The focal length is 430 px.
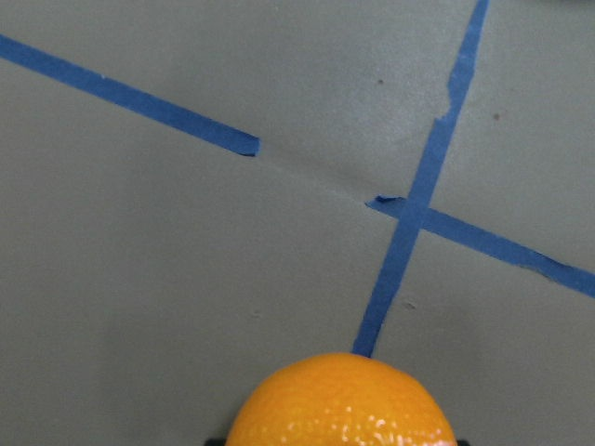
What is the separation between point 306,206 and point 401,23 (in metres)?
0.100

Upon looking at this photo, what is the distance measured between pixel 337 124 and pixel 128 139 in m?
0.091

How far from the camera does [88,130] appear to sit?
0.184 metres

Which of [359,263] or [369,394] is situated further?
[359,263]

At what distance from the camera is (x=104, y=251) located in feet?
0.574

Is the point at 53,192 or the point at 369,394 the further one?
the point at 53,192

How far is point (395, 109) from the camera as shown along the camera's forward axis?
0.637ft

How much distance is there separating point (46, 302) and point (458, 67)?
0.674 ft

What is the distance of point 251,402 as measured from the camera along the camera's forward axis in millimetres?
148

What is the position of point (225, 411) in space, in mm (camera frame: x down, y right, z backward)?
(74, -28, -167)

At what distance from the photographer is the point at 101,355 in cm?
16.8

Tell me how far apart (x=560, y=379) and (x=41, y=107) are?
24.7 centimetres

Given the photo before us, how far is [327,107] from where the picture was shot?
19.2 centimetres

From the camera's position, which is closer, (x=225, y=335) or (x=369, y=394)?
(x=369, y=394)

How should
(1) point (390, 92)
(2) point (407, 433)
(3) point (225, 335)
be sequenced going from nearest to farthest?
(2) point (407, 433) → (3) point (225, 335) → (1) point (390, 92)

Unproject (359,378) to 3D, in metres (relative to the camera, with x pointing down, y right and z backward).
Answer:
(0.051, 0.020, -0.140)

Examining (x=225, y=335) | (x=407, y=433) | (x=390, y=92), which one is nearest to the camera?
(x=407, y=433)

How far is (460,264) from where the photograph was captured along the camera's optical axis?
0.183 meters

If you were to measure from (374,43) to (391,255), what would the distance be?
0.099 m

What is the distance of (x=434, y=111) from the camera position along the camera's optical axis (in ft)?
0.640

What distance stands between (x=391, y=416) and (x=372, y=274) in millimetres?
62

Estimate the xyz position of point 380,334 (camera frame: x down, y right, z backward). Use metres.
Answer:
(0.046, 0.033, -0.175)

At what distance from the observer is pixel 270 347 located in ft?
0.564
